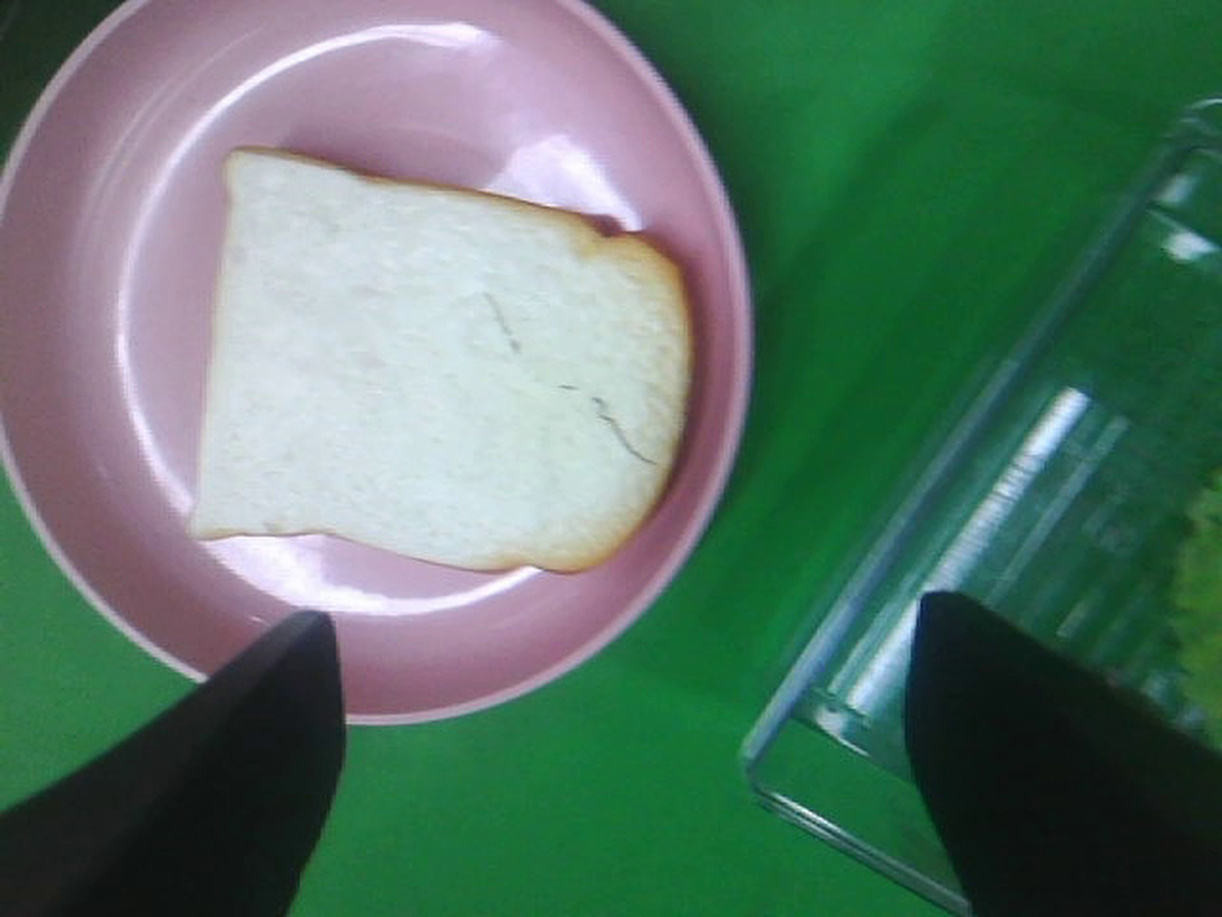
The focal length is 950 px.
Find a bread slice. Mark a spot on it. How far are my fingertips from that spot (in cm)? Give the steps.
Where the fingertips would meet: at (613, 673), depth ≈ 12.0 cm
Bread slice: at (451, 367), depth ≈ 25.2 cm
Forward = object depth − fingertip depth = 25.2 − 12.0 = 13.2 cm
Right of the fingertips ≈ -4.2 cm
Down from the fingertips ≈ -4.6 cm
Distance = √(forward² + right² + down²) = √(13.2² + (-4.2)² + (-4.6)²) = 14.6 cm
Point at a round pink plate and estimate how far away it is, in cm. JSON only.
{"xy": [524, 100], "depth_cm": 25.1}
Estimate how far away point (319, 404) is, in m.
0.26
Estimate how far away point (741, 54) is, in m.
0.25
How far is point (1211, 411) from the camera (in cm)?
26.1
